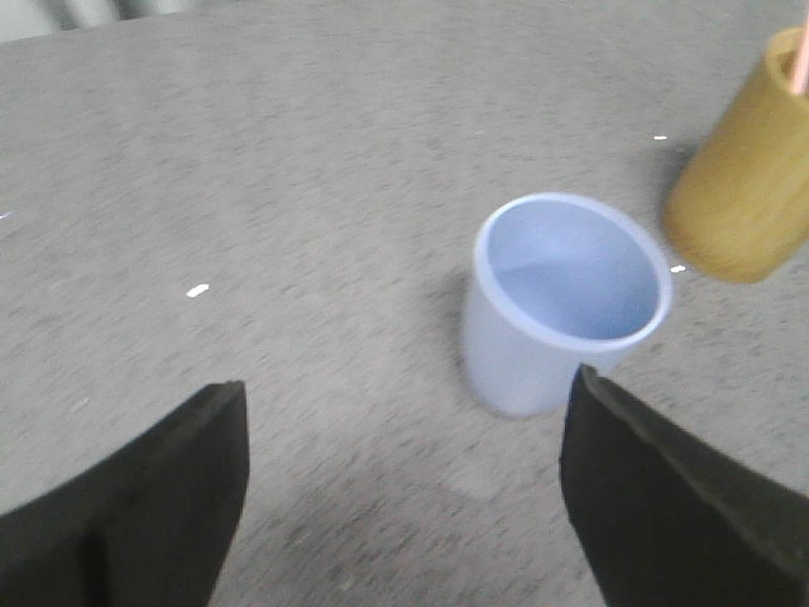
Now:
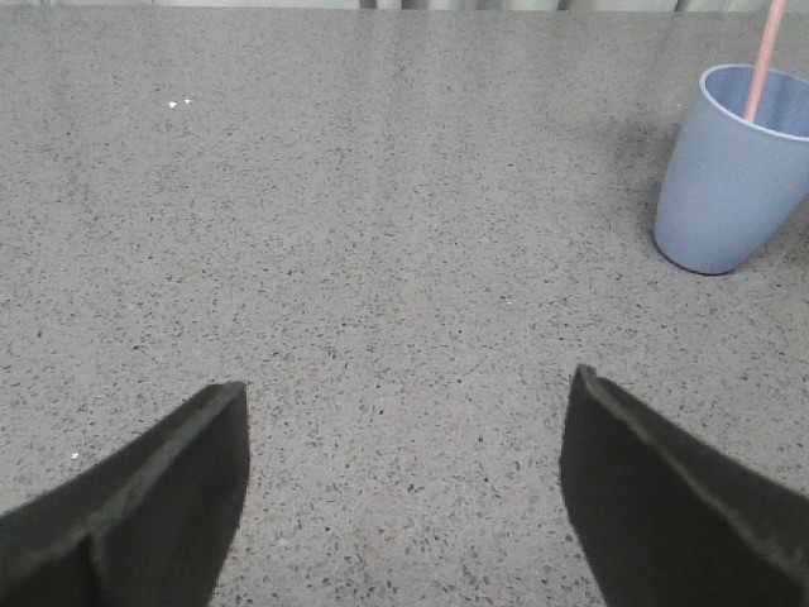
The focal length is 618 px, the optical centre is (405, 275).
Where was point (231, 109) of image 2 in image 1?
out of view
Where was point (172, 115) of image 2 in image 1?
out of view
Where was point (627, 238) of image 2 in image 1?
[433, 384]
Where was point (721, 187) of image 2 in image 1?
[520, 379]
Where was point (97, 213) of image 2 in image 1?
out of view
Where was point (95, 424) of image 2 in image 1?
out of view
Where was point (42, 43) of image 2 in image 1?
out of view
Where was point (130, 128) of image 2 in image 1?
out of view
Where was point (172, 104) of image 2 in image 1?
out of view
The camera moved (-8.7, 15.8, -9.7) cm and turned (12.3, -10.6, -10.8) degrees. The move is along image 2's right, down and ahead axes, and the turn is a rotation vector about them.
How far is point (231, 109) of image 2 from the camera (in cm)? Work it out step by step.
Same point in image 1: out of view, so can't triangulate
Depth ~ 47.2 cm
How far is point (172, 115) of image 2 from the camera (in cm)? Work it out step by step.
Same point in image 1: out of view, so can't triangulate
Depth ~ 45.9 cm
